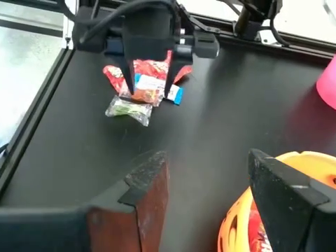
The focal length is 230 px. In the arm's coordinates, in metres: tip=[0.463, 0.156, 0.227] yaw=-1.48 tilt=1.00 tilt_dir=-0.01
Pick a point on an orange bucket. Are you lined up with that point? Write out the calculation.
Orange bucket: at (327, 171)
Going straight down, the gripper lands at: (168, 243)
Gap right in the picture ≈ 0.165 m
Gap up in the picture ≈ 0.058 m
Picture right, in the arm's axes = (cos(yaw), sin(yaw)) = (cos(-1.48), sin(-1.48)) = (0.091, -0.996)
Picture up, in the arm's axes = (-sin(yaw), cos(yaw)) = (0.996, 0.091)
Move = gap right · picture right + gap up · picture up = 0.165 · (0.091, -0.996) + 0.058 · (0.996, 0.091) = (0.073, -0.159) m
Goal = tip + move = (0.463, 0.156) + (0.073, -0.159) = (0.536, -0.003) m
Length of the move = √(0.073² + (-0.159)²) = 0.175 m
Lined up (within 0.02 m)? 0.175 ≥ 0.02, so no
